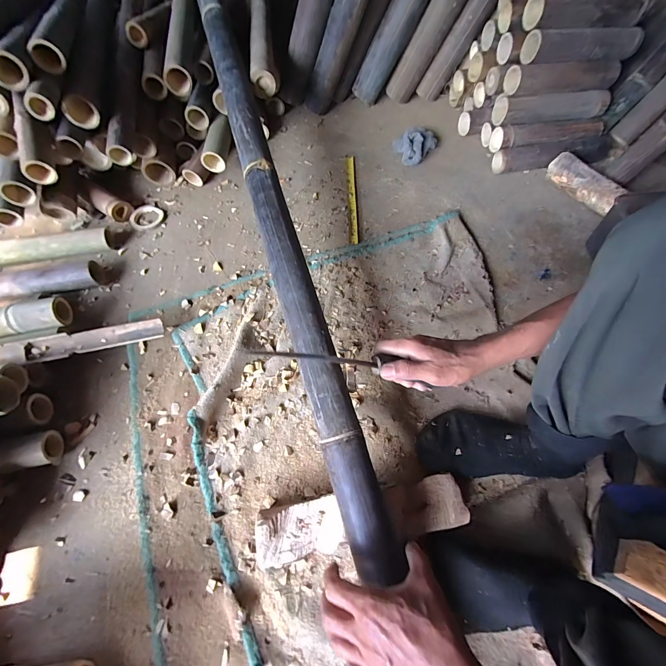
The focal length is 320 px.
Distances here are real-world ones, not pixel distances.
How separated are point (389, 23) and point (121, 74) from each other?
2.160 feet

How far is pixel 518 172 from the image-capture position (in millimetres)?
801

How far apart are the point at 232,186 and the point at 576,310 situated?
0.81m

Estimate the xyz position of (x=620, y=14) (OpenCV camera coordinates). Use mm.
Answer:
(610, -676, 682)

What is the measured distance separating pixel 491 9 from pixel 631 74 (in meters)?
0.36

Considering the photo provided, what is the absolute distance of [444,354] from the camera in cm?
41.1

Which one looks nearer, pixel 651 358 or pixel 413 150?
pixel 651 358

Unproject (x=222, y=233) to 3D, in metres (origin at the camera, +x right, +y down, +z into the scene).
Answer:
(-0.259, -0.232, 0.760)

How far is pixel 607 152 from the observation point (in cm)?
80.5

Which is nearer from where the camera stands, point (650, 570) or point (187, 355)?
point (650, 570)

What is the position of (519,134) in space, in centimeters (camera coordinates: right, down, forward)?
(44.6, -47.4, 77.1)

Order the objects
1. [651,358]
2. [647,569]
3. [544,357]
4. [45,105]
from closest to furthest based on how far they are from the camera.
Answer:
[651,358]
[544,357]
[647,569]
[45,105]

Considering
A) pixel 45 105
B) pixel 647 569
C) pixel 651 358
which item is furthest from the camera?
pixel 45 105

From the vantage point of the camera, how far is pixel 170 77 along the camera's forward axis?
0.69m

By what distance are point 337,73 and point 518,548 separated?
109.7 centimetres

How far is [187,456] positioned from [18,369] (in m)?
0.32

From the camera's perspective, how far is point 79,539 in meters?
0.50

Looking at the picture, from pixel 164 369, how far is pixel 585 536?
2.424 ft

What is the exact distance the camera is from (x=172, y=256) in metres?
0.74

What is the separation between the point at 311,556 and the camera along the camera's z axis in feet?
1.58

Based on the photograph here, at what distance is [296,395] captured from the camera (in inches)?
23.05

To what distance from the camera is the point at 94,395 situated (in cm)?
60.1

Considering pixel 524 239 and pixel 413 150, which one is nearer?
pixel 524 239
